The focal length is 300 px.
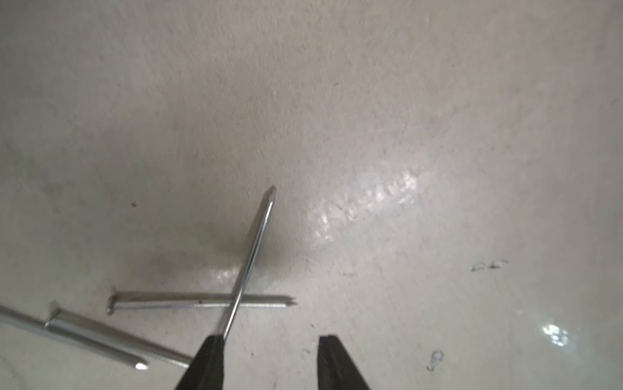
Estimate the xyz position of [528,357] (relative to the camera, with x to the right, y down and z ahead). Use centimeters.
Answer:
(10.4, 7.4, 16.0)

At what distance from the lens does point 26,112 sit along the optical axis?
8.7 cm

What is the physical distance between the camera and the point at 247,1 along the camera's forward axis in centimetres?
9.1

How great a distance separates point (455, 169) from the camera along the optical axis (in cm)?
12.3

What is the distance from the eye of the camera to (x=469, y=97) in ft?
0.378

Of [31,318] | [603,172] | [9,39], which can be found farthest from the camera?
[603,172]

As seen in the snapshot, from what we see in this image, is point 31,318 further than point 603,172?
No

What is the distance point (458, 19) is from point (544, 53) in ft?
0.118

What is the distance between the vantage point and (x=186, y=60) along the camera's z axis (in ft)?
0.303

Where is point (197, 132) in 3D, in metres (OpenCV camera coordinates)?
(-0.041, -0.021, 0.100)

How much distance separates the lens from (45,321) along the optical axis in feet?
0.355

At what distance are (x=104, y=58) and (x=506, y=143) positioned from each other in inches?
5.83

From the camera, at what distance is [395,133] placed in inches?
4.48

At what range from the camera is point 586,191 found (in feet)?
0.451

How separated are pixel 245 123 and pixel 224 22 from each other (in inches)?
1.21

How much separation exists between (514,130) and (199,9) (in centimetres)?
12.2
